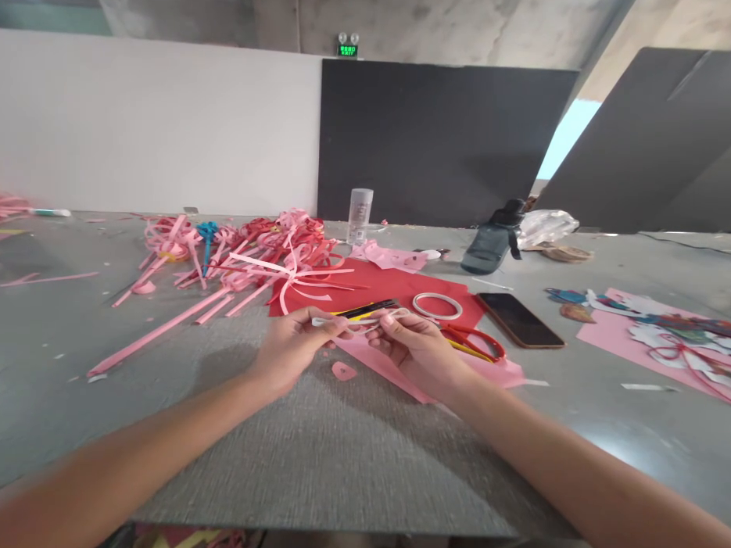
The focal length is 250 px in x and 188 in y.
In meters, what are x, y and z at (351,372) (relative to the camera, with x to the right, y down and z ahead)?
(-0.021, 0.179, 0.337)

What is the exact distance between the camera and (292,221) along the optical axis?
2.228 ft

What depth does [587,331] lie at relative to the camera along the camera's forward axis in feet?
1.615

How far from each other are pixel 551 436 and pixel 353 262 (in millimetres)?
502

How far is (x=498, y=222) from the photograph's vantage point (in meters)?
0.574

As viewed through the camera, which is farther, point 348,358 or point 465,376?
point 348,358

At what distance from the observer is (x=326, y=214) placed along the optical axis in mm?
982

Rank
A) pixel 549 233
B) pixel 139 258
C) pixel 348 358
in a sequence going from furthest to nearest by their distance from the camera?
pixel 549 233
pixel 139 258
pixel 348 358

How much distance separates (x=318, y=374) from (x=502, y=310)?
1.261 ft

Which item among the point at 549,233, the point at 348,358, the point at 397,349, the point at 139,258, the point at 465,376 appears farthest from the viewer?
the point at 549,233

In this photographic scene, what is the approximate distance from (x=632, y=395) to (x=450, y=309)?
0.265 m

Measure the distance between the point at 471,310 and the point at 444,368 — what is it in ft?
0.873

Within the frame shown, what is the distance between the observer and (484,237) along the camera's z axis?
0.593m

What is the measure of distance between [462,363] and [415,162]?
3.722ft

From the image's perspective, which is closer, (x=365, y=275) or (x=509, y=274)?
(x=365, y=275)

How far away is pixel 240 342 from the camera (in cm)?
36.2

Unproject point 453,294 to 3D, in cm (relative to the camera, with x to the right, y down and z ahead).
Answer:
(18.3, 5.7, 54.1)

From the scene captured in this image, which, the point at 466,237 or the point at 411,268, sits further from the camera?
the point at 466,237

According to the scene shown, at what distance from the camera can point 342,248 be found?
736 mm

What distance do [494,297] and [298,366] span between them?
0.457 m

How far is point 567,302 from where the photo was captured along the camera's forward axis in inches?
22.71

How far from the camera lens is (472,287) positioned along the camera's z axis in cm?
58.1

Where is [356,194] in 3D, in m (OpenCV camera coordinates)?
(-0.025, -0.273, 0.644)
